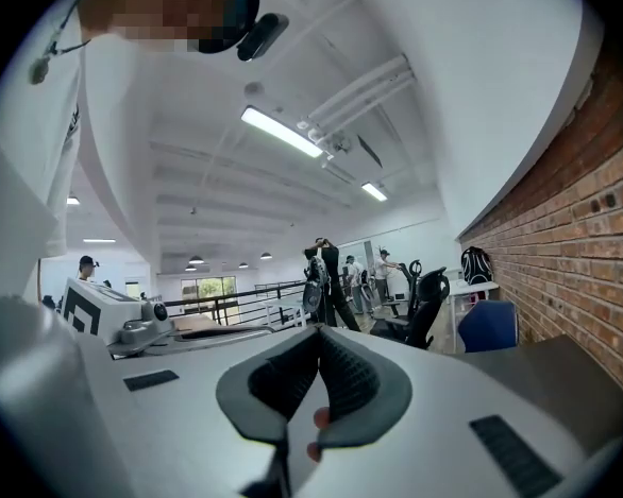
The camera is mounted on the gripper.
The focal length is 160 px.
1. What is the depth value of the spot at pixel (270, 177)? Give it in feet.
11.1
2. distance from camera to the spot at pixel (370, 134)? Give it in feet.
7.5
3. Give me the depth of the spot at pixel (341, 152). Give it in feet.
7.0
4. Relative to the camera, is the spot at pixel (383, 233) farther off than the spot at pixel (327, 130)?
yes
